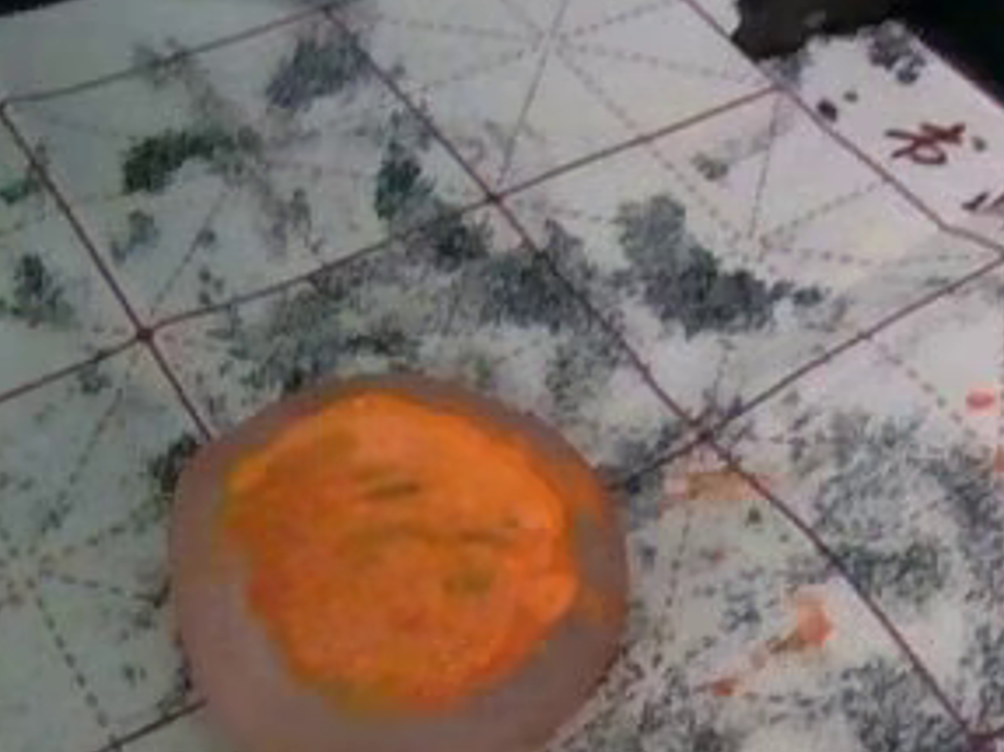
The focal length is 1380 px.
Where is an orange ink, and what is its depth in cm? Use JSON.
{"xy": [400, 529], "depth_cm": 29.4}
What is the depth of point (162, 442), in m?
0.320
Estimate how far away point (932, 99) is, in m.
0.406
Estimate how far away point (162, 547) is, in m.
0.305
